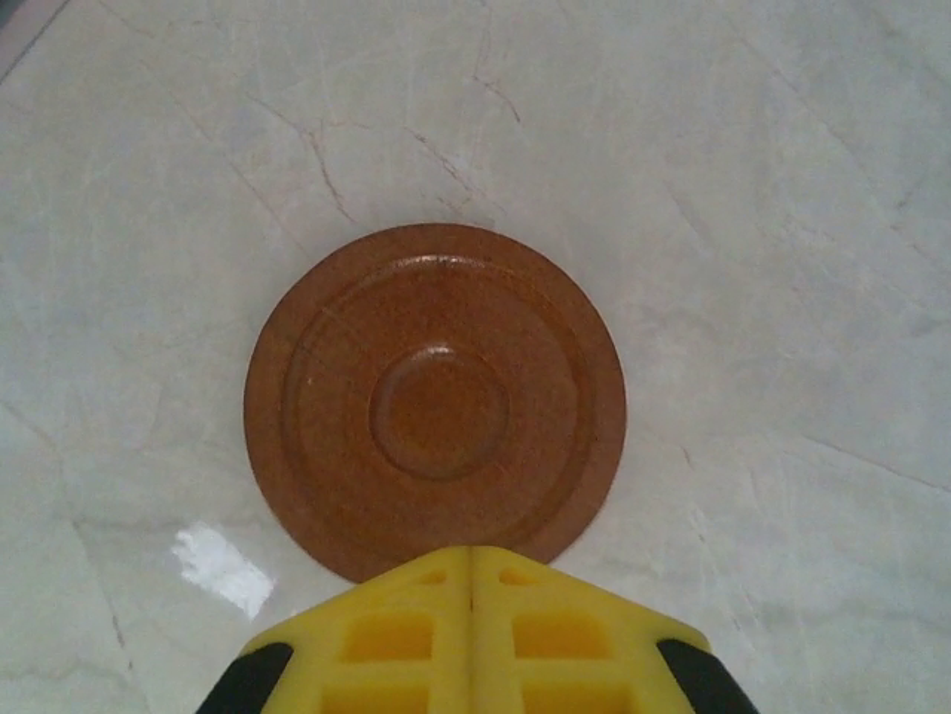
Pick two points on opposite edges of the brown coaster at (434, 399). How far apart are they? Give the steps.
Real span ≈ 10.7 cm
Opposite edges: (246, 417), (621, 378)
Span in the image = √((621 − 246)² + (417 − 378)²) = 377 px
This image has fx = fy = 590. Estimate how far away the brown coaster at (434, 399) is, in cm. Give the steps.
Distance from the camera = focal length × real span ÷ span in the image = 590 × 10.7 ÷ 377 = 16.7 cm
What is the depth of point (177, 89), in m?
0.16
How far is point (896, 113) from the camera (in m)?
0.18
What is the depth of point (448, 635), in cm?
6.4
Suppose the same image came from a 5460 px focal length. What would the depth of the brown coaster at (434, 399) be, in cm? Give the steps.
Distance from the camera = focal length × real span ÷ span in the image = 5460 × 10.7 ÷ 377 = 155.0 cm
